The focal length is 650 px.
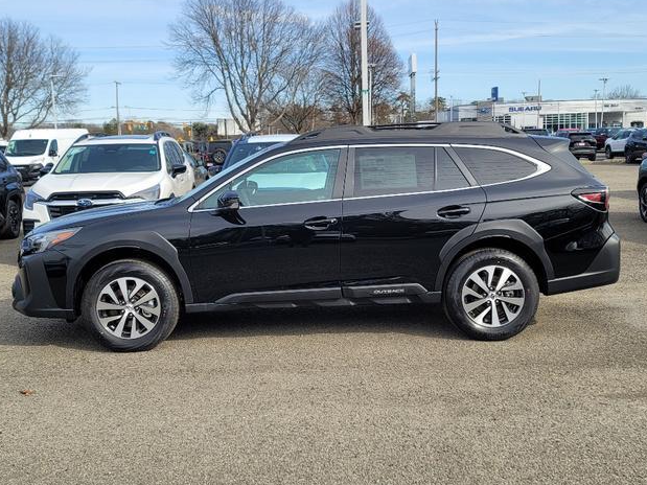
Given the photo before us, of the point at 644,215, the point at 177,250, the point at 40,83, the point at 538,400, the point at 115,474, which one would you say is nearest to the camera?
the point at 115,474

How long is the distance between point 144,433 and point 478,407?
2.07 meters

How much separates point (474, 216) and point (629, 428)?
2.13m

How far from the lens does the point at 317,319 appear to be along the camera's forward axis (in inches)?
247

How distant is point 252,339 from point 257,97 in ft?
117

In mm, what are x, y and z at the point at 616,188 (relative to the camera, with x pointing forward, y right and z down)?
(18645, 8358, -1538)

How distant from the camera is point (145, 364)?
5.15m

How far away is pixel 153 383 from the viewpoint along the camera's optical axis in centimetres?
474

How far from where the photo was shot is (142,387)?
15.3ft

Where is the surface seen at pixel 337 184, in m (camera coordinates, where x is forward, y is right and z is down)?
(5.52, 0.11, -0.49)

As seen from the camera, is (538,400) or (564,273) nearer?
(538,400)

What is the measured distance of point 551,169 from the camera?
559 cm

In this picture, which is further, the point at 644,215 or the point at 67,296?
the point at 644,215

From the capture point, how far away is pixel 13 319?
21.5 feet

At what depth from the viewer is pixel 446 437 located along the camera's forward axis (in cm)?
376

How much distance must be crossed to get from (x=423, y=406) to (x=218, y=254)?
2.14 metres

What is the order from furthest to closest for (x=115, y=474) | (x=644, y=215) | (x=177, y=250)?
(x=644, y=215)
(x=177, y=250)
(x=115, y=474)

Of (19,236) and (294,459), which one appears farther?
(19,236)

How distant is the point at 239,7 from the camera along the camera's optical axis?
124 ft

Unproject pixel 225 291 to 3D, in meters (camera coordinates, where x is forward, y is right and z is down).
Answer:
(5.44, -0.82, 0.40)

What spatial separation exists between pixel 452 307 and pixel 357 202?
1.17 meters

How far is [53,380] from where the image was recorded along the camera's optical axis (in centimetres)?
484

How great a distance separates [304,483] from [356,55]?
46.0 metres
